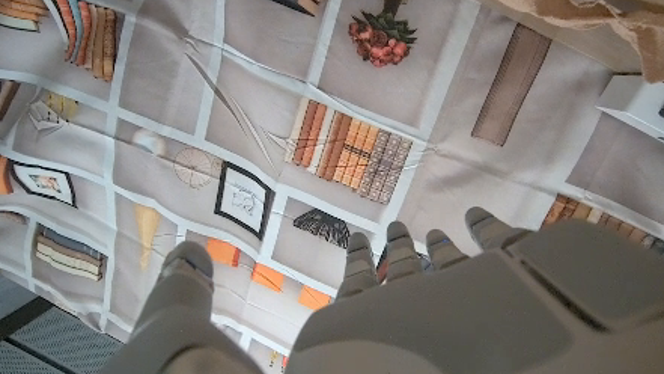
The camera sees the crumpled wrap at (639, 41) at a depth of 26.5 centimeters.
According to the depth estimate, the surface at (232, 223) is 63.1 centimeters from the camera.
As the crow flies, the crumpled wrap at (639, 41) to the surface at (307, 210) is 45.6 centimeters.
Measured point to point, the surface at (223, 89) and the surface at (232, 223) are 22.1 centimeters apart.
